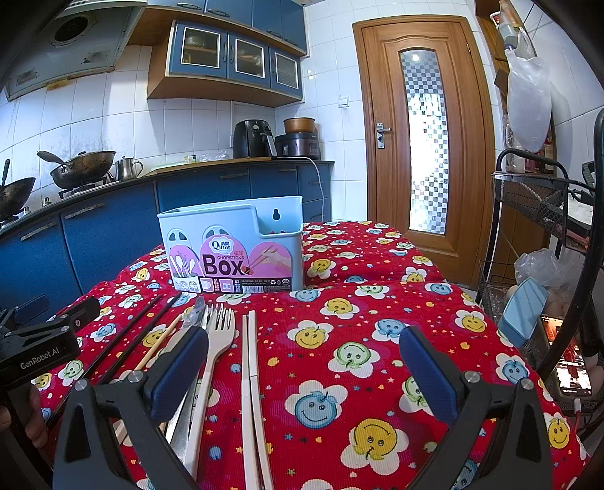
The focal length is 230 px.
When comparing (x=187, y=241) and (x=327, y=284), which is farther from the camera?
(x=327, y=284)

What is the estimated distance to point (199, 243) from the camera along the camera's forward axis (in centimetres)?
26.2

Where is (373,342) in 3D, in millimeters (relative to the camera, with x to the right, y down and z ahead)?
(59, 67, 177)

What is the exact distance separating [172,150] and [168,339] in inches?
52.48

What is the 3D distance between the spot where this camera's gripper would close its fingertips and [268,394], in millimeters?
59

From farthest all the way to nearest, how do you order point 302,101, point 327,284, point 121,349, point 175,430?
point 302,101 → point 327,284 → point 121,349 → point 175,430

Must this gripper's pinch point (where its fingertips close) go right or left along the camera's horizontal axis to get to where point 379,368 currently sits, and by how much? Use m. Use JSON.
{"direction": "right", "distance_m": 0.055}

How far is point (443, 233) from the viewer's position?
1.302m

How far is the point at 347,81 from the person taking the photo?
1253mm

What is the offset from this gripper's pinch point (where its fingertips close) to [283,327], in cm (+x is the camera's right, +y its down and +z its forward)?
(-1.9, 2.4, 7.9)

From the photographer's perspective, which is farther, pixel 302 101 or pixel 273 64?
pixel 302 101

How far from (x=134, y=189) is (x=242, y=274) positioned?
66.8 centimetres

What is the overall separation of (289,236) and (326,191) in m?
1.442

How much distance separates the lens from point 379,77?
1119 millimetres

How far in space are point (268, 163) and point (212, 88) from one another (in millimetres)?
645

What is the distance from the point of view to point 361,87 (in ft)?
4.007

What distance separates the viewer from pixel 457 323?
18.1 cm

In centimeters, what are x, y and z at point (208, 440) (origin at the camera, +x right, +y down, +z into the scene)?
(-5.7, 10.8, 10.1)

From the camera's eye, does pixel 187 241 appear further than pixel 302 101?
No

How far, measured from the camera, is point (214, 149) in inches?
52.45

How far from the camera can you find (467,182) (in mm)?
1086

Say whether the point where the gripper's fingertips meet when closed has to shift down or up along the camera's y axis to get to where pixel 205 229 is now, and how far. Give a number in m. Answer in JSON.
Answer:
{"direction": "up", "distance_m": 0.075}

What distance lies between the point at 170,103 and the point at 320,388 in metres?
1.569

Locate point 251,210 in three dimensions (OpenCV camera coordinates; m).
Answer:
(-0.056, -0.056, 0.244)

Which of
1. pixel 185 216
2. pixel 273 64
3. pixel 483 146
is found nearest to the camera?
pixel 185 216

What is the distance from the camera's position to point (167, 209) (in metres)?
0.744

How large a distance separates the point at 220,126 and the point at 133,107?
643 mm
